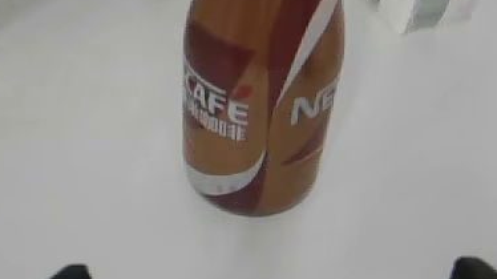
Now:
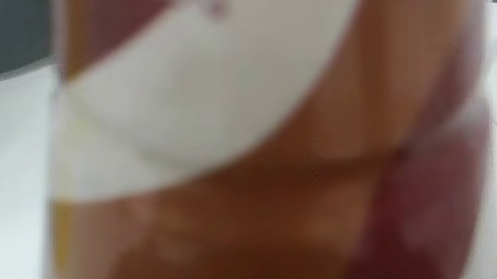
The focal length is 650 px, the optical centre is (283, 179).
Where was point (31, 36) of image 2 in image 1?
out of view
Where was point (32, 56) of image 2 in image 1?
out of view
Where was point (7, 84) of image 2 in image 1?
out of view
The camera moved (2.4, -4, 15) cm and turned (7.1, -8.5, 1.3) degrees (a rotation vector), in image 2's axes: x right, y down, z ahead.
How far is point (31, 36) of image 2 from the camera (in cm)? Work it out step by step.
Same point in image 1: out of view, so can't triangulate
Depth by eye ≈ 24.1 cm
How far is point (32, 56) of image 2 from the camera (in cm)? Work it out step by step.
Same point in image 1: out of view, so can't triangulate
Depth by eye ≈ 24.5 cm
